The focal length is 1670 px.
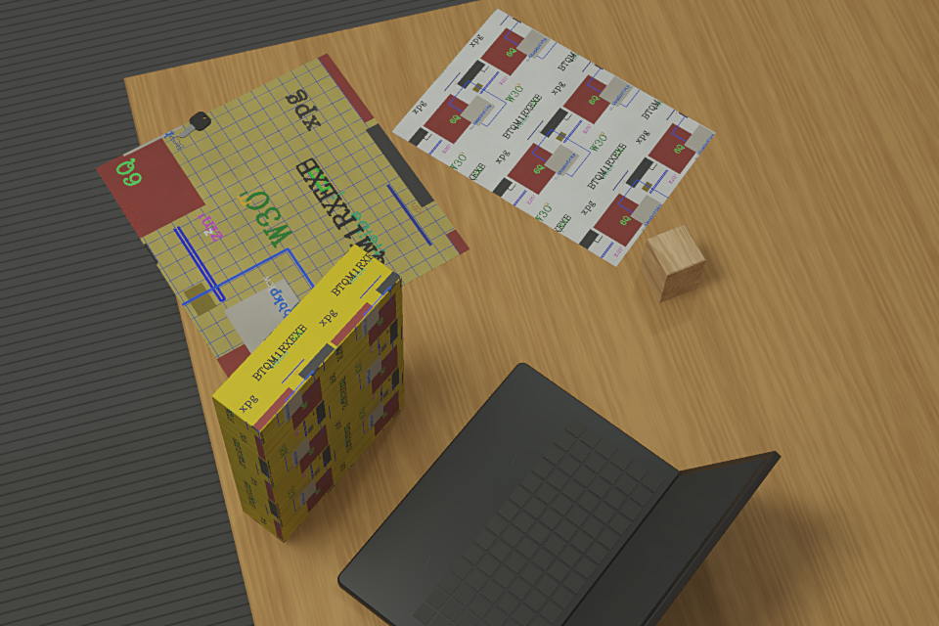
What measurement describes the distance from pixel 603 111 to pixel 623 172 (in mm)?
82

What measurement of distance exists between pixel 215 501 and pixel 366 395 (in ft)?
2.646

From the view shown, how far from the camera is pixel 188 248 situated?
1.789m

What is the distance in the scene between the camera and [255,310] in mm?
1757

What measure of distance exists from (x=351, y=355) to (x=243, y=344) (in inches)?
11.60

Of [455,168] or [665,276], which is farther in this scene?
[455,168]

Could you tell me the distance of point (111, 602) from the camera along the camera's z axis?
7.396ft

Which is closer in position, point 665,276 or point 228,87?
point 665,276

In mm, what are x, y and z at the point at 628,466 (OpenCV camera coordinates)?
(160, 154, 1676)

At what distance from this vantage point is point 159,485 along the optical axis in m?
2.332

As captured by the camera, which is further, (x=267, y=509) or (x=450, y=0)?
(x=450, y=0)

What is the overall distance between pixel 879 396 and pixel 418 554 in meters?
0.509

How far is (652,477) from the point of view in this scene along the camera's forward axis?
1.670 meters

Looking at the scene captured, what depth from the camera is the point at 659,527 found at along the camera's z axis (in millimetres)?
1590

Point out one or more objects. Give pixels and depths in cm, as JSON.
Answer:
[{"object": "laptop", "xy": [547, 521], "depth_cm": 164.6}]

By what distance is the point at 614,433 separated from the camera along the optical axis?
1.692 meters

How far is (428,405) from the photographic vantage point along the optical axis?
5.622 feet

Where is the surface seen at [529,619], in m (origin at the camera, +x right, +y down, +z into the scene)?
(0.058, 0.294, 1.600)
